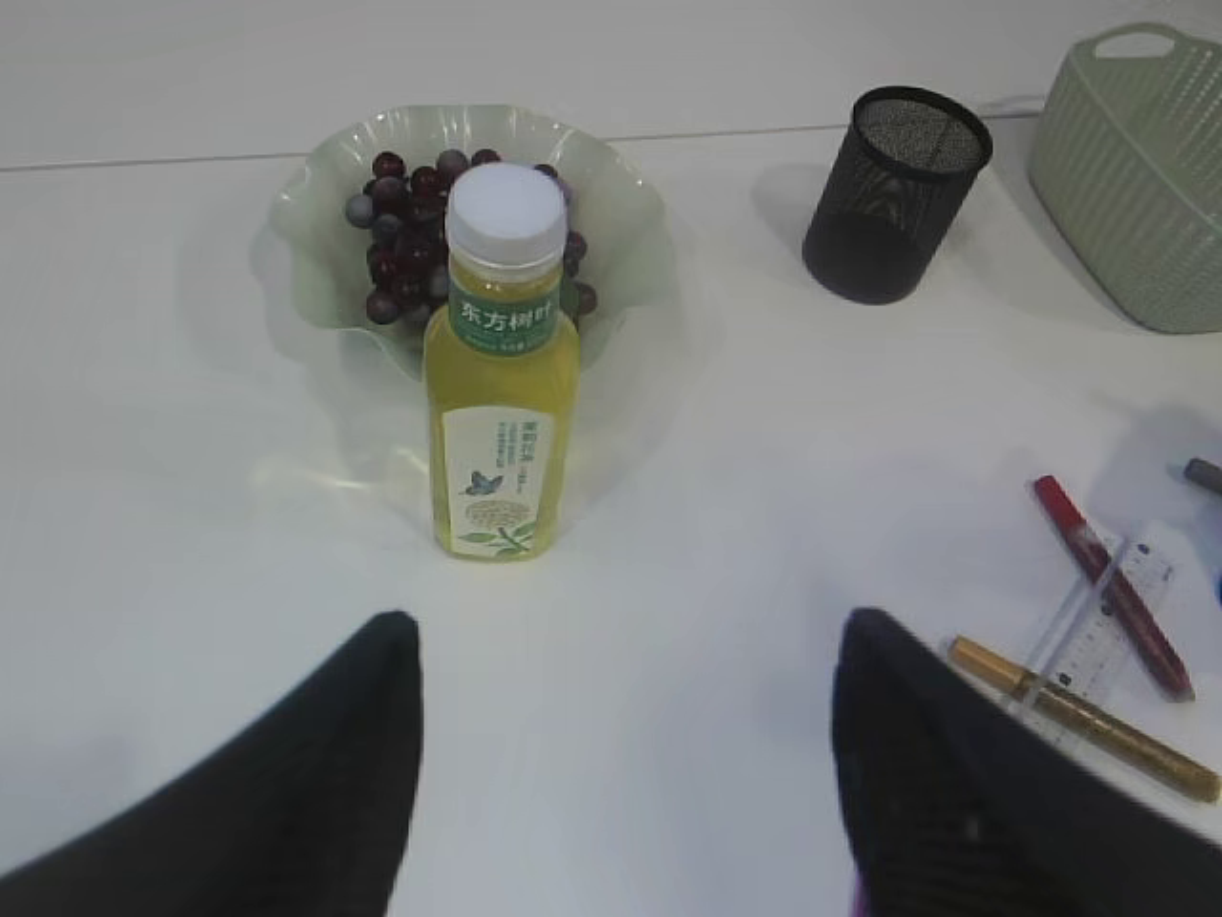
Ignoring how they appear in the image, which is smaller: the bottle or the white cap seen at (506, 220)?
white cap
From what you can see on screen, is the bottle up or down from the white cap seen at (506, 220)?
down
